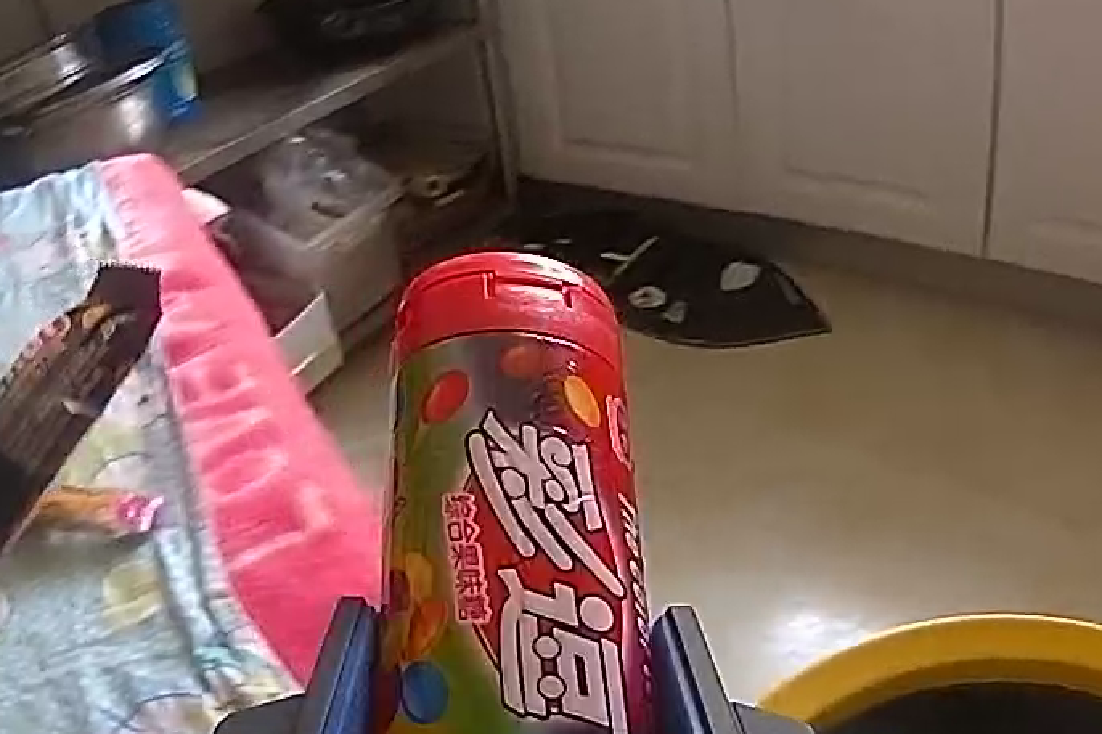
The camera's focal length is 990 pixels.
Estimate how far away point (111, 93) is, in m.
1.09
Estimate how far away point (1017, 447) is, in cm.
117.7
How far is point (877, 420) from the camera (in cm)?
127.4
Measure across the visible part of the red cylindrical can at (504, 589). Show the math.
Actual size: about 3.1 cm
Opposite edges: (389, 595), (642, 584)
Size in pixels = sqrt((642 - 389)^2 + (595 - 584)^2) = 253 px
